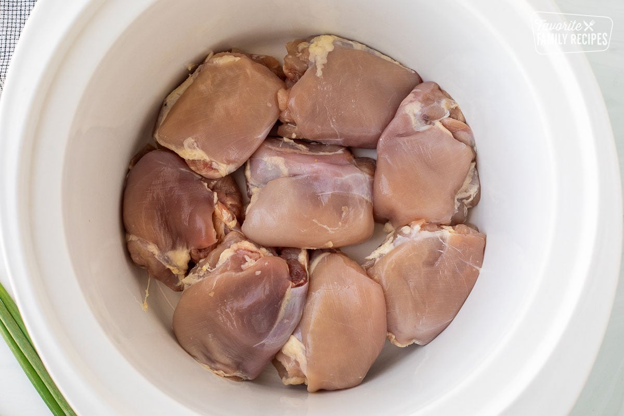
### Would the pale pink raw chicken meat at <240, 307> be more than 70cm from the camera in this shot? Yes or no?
No.

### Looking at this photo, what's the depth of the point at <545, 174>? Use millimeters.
Roughly 329mm from the viewpoint.

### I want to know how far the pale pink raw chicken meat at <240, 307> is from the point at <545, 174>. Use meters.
About 0.19m, straight-line.

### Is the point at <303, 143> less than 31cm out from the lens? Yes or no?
No.

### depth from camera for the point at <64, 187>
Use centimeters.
Close to 33cm.

